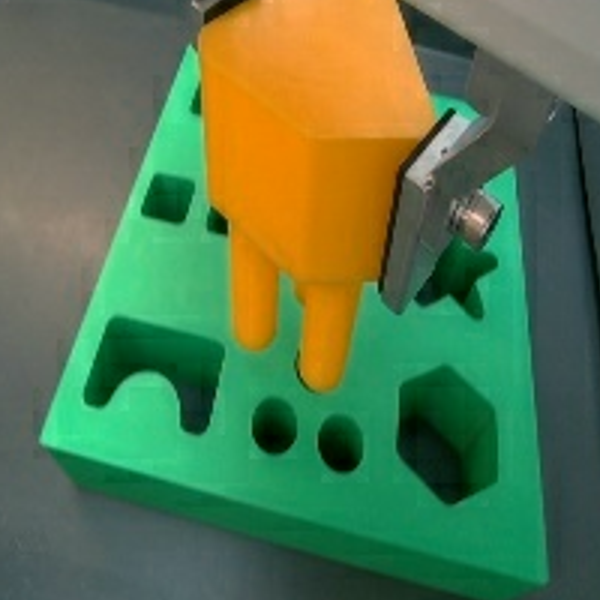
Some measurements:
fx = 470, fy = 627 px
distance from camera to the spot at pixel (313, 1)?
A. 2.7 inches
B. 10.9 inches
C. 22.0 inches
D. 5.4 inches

D. 5.4 inches

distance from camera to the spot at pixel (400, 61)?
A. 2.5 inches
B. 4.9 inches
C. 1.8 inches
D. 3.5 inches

B. 4.9 inches

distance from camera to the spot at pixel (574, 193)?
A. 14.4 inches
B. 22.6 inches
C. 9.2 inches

A. 14.4 inches

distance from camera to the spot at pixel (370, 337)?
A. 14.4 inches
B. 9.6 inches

B. 9.6 inches

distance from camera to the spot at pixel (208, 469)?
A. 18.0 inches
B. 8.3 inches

B. 8.3 inches

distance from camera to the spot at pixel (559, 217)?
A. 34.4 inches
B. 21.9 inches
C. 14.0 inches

C. 14.0 inches

